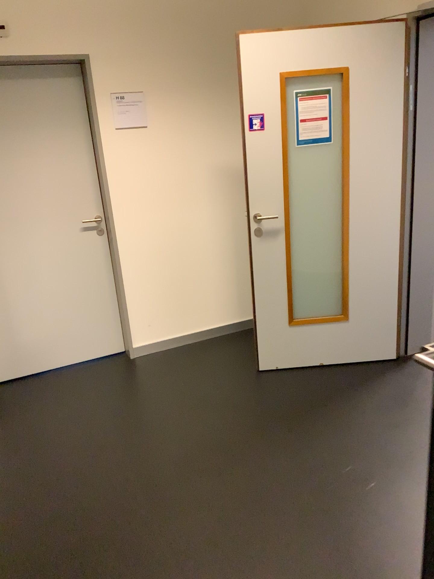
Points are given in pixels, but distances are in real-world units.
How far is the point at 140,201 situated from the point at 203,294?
855 millimetres

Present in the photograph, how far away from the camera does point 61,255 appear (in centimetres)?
325

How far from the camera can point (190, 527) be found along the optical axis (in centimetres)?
190

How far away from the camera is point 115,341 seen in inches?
140

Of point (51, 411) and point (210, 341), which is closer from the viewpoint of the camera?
point (51, 411)

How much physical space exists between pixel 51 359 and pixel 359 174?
7.83 ft

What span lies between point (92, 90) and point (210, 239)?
127 centimetres

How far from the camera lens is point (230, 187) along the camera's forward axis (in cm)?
355

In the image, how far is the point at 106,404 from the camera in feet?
9.45

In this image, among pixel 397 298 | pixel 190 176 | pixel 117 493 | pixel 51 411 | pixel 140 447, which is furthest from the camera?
pixel 190 176

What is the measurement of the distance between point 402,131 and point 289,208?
2.52ft

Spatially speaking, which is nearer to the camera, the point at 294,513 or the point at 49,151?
the point at 294,513

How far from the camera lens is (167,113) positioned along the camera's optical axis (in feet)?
10.5

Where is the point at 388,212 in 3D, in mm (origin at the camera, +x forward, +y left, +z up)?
(2879, -1034, 422)

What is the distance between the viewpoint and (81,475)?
227 centimetres

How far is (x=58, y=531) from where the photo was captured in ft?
6.36

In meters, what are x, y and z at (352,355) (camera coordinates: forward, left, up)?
(3.13, -0.89, -0.47)

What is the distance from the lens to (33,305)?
3252 millimetres

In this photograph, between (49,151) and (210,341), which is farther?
(210,341)

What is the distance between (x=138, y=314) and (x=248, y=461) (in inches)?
60.1

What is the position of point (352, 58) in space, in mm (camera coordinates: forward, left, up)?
(2613, -742, 1218)

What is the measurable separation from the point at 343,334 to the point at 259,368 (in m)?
0.58

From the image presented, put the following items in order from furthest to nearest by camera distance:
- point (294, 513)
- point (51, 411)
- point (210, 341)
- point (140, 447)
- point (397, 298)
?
point (210, 341) → point (397, 298) → point (51, 411) → point (140, 447) → point (294, 513)
